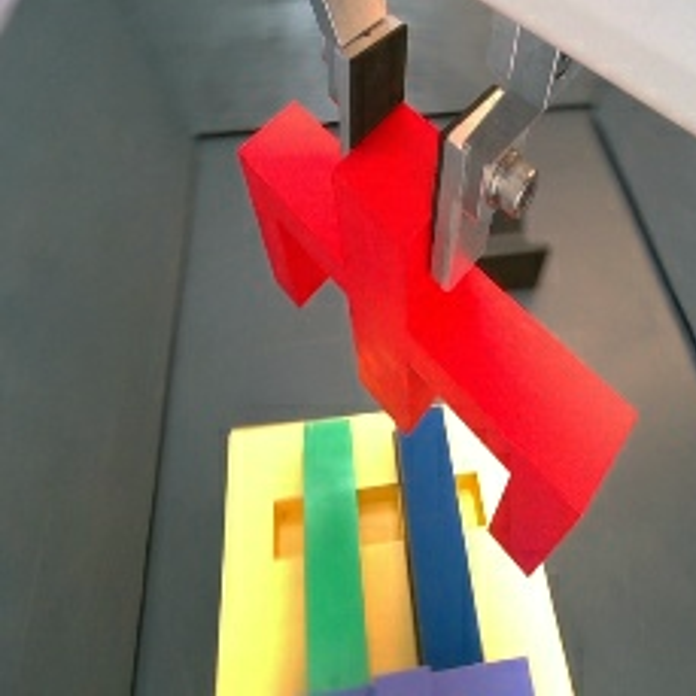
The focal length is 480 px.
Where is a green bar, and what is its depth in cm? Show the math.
Position in the image: (335, 636)
Opposite edges: (305, 557), (357, 553)
Span in pixels = sqrt((357 - 305)^2 + (557 - 553)^2) = 52 px
Real span ≈ 3.4 cm
Distance from the camera = focal length * real span / span in pixels = 480 * 3.4 / 52 = 31.4 cm
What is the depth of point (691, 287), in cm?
50.7
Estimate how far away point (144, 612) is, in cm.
37.4
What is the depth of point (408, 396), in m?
0.194
